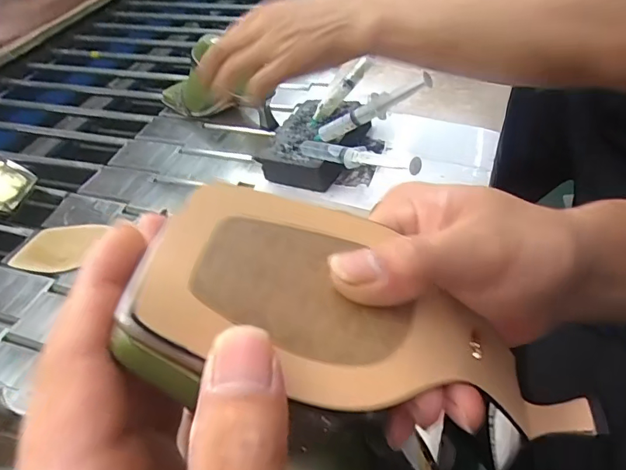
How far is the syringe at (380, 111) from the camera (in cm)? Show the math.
Edge pixels: (318, 140), (430, 75)
True span: about 13.0 cm
Apparent span = sqrt((430 - 318)^2 + (140 - 75)^2) = 129 px
Focal length: about 470 px
Distance from the camera = focal length * true span / apparent span = 470 * 13.0 / 129 = 47.4 cm
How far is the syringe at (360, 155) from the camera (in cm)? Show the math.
Edge pixels: (299, 150), (421, 166)
True span: about 12.0 cm
Apparent span = sqrt((421 - 299)^2 + (166 - 150)^2) = 123 px
Distance from the camera = focal length * true span / apparent span = 470 * 12.0 / 123 = 45.9 cm
